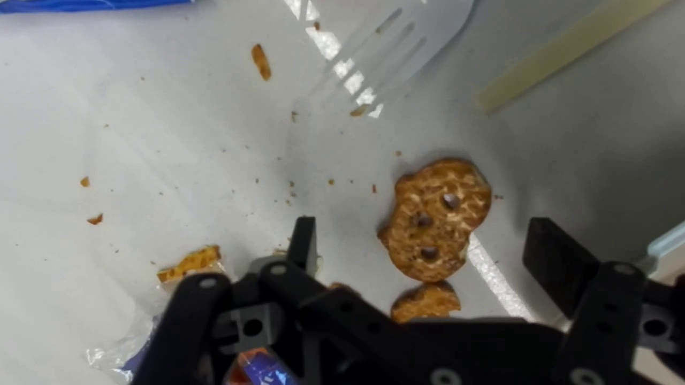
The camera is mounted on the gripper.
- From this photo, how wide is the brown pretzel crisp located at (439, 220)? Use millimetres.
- About 37 millimetres.
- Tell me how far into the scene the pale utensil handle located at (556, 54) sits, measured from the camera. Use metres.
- Around 0.143 metres.
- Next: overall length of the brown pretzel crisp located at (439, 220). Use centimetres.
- It measures roughly 5.9 centimetres.
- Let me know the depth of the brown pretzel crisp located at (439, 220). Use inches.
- The camera is 6.6 inches from the brown pretzel crisp located at (439, 220).
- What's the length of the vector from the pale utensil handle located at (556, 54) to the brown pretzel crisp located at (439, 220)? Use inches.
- About 3.0 inches.
